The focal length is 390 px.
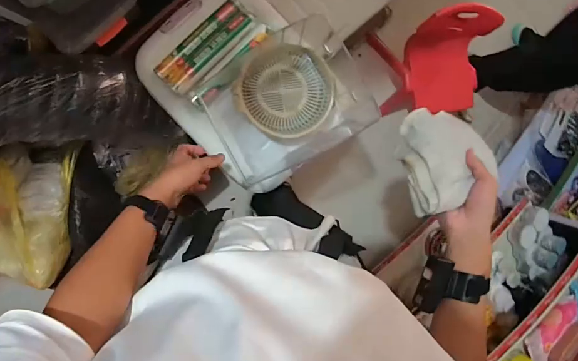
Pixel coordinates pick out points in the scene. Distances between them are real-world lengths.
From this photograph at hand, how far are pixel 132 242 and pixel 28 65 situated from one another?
1.742 ft

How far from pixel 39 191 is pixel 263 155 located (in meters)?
0.581

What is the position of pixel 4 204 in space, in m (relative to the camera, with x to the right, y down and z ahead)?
(-0.707, 0.073, 0.773)

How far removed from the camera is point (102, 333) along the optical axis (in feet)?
1.146

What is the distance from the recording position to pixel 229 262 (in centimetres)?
38.3

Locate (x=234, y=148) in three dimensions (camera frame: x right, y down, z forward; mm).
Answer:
(-127, -75, 891)

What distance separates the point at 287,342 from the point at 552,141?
1.503 meters

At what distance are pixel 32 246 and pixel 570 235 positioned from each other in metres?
1.597

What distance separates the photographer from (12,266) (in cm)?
80.3

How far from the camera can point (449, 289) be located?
43.8 centimetres

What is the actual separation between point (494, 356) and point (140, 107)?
1.075 metres

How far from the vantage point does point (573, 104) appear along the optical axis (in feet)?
4.221

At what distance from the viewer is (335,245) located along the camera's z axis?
500mm

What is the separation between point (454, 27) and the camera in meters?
1.052

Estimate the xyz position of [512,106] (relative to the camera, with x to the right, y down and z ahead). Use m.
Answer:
(1.012, -0.306, 1.487)

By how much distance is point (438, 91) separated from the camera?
4.184 feet

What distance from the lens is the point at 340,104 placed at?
849mm
